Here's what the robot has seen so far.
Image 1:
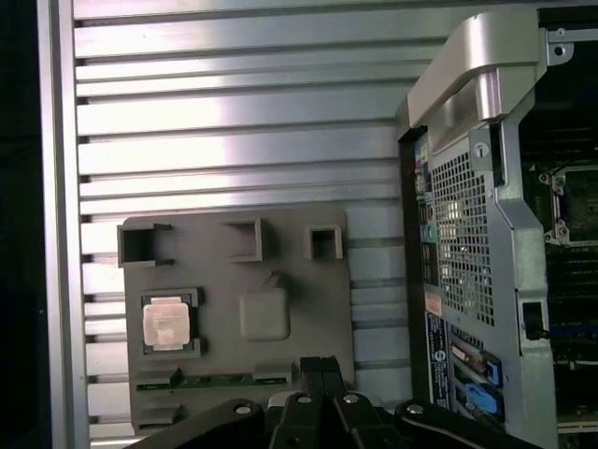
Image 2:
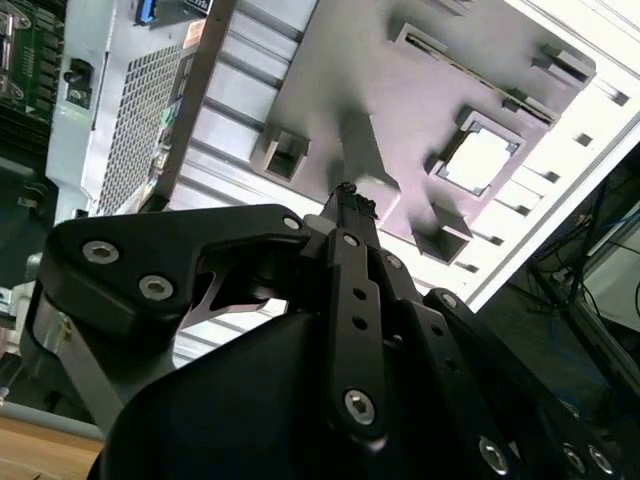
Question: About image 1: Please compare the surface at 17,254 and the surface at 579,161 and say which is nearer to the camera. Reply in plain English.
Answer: Comparing the surface at 17,254 with the surface at 579,161, the nearer to the camera is the surface at 579,161.

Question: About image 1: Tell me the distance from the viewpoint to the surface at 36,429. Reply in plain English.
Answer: By my estimate, the surface at 36,429 is 118.4 cm from the camera.

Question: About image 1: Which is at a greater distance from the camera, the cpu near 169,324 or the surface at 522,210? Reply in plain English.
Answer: Of the cpu near 169,324 and the surface at 522,210, the more remote from the camera is the cpu near 169,324.

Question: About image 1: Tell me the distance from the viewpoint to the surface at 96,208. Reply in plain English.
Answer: The surface at 96,208 is at a depth of 37.0 cm.

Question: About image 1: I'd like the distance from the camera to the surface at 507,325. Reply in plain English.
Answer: Measured from the camera, the surface at 507,325 is 20.5 cm away.

